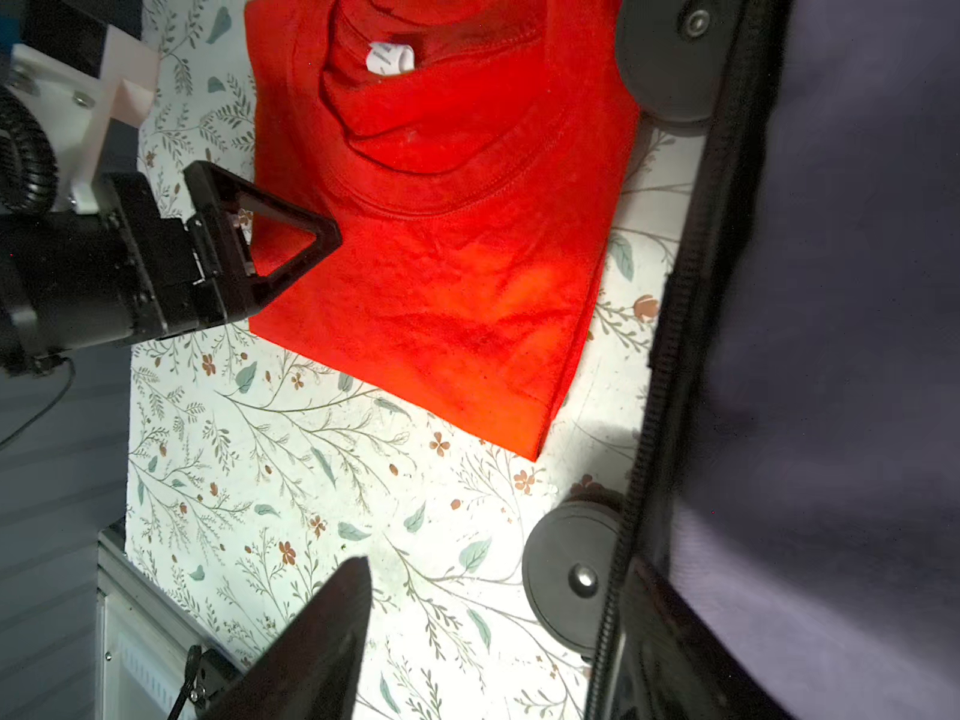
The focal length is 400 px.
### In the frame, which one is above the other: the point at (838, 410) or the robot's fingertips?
the point at (838, 410)

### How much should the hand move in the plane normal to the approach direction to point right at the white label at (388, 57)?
5.2 centimeters to the left, 11.9 centimeters up

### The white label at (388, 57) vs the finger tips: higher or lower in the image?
higher

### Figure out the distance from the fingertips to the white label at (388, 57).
22.2 centimeters

